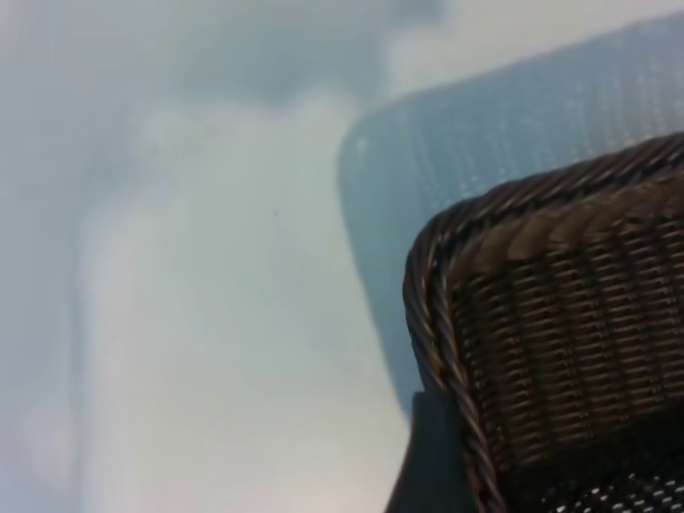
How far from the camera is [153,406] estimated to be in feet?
0.86

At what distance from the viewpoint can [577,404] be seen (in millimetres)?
284

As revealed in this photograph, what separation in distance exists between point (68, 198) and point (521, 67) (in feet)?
0.76

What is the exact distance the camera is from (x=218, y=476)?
0.869ft

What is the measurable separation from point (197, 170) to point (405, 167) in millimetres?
102

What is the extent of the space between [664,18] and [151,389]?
0.33 m

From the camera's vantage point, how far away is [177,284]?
264 mm

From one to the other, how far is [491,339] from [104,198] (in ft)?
0.66

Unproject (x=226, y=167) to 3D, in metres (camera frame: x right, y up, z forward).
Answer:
(-0.060, 0.036, 0.268)

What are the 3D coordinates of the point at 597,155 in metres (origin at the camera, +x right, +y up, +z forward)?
(0.132, 0.046, 0.296)

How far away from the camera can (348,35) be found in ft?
0.92

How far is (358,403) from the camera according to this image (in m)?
0.28

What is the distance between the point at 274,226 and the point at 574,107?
0.17 metres

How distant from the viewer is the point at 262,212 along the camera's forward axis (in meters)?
0.27

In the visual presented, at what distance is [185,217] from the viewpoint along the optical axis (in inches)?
10.42

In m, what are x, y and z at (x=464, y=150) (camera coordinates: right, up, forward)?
(0.059, 0.047, 0.283)

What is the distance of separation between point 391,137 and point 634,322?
0.522ft

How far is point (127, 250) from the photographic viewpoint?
0.855ft
